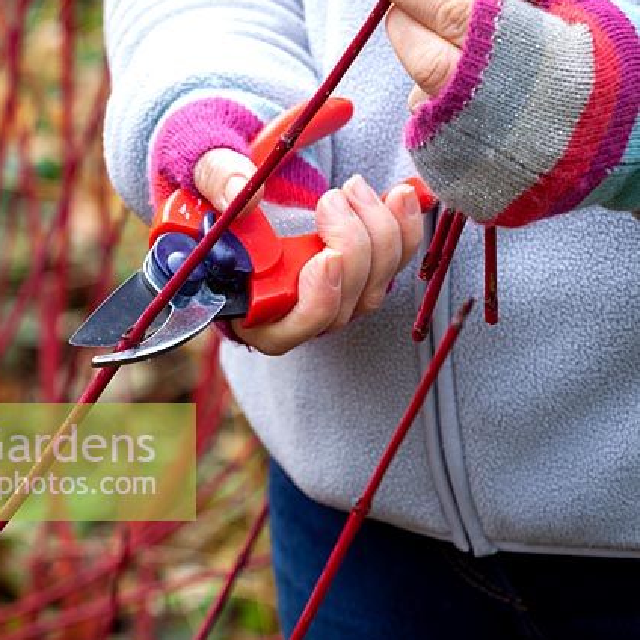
Of the knitted fingerless glove at (225, 133) and the spot at (562, 175), which one is farther from the camera?
=> the knitted fingerless glove at (225, 133)
distance camera the pruning shears
Roughly is fine. Say it as you would aloud.
=> ninety-eight centimetres
Can you tell how far the spot at (581, 270) is from the camera? Roughly is fine. Say it as you would aloud.
=> one hundred three centimetres
Find the distance between the spot at (278, 388) and the camera. Roughly is fine. Say it as you would aloud.
=> one hundred fourteen centimetres
Are the camera and the spot at (251, 257) separated by more than 60 centimetres?
=> yes
Measure the straight-line distance from the knitted fingerless glove at (225, 133) to the pruning shears at (224, 272). Roughly is fine. Say it as you would aloud.
=> eight centimetres
